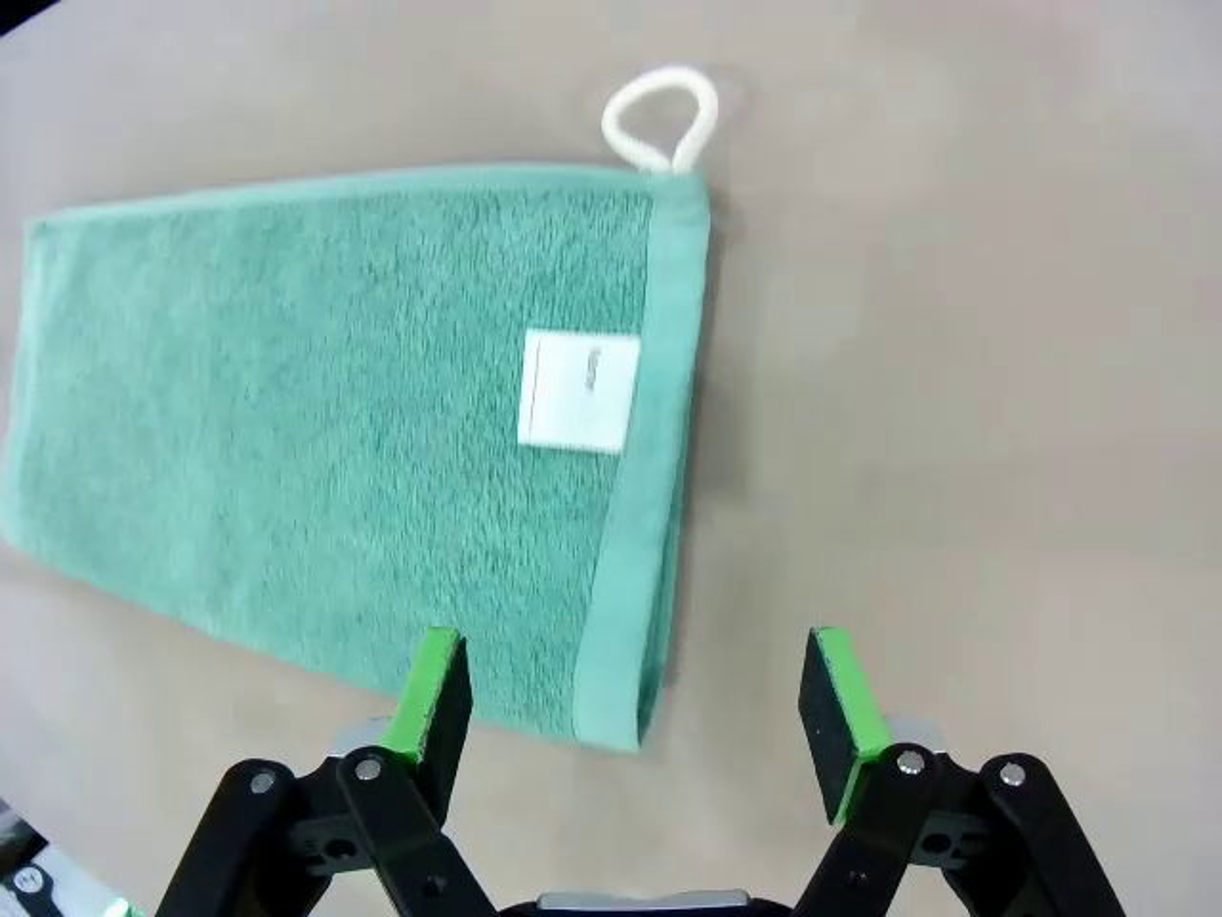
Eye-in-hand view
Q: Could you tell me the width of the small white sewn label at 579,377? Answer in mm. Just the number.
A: 34
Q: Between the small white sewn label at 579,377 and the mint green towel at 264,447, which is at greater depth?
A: mint green towel
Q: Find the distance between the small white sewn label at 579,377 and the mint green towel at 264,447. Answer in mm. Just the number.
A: 125
